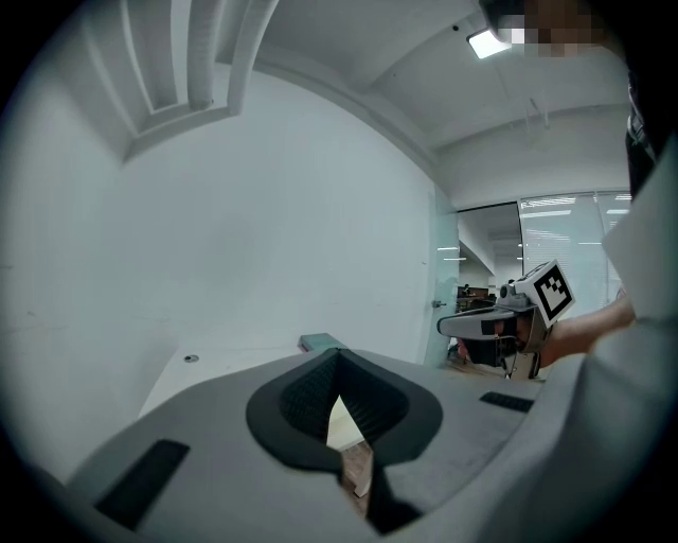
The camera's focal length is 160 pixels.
what depth is the point at (473, 200) at
Roughly is fine. 186 centimeters.
Can you tell if the point at (304, 204) is closer to the camera than the point at (447, 340)? Return a boolean. True
Check whether the point at (206, 257) lies at a greater depth than the point at (424, 161). Return a boolean. False
Depth of the point at (250, 318) from the viewer? Roughly is fine. 72 centimeters.
